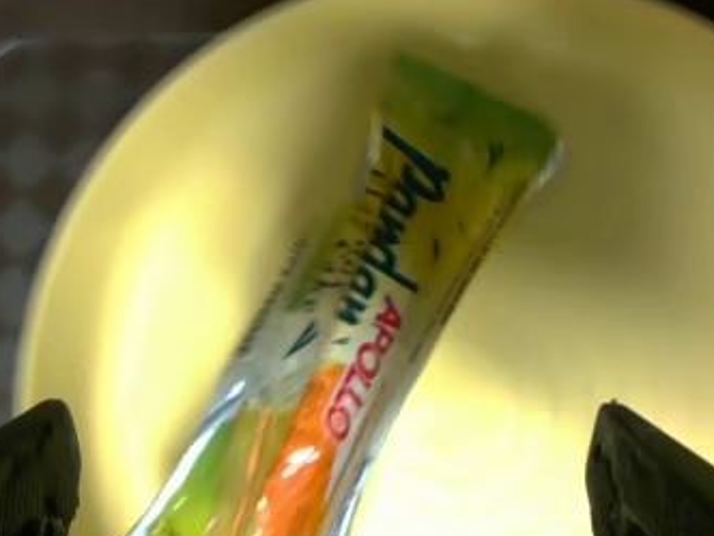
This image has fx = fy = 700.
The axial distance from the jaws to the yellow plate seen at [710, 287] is 2 inches.
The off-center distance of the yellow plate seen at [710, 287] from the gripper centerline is 3 inches right.
